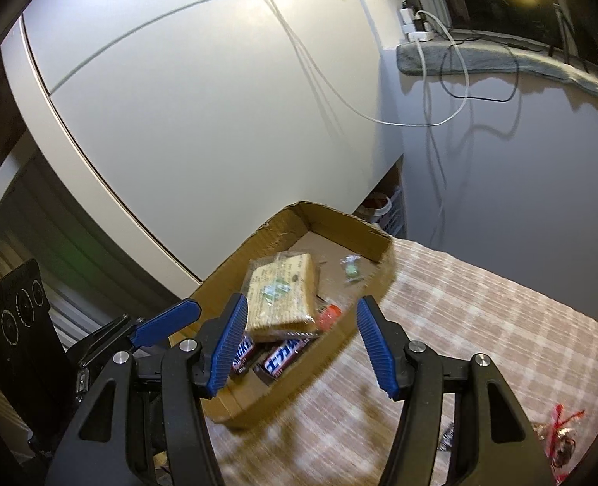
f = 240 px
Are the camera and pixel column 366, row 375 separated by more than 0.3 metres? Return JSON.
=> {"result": false}
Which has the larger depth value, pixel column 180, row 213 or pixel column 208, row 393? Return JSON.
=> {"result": "pixel column 180, row 213"}
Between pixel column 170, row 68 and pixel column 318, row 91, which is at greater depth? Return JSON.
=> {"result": "pixel column 318, row 91"}
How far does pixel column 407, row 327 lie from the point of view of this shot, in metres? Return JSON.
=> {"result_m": 0.221}
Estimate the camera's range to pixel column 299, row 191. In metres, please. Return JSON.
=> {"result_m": 0.422}
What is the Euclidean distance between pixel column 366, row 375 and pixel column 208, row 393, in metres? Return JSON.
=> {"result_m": 0.193}
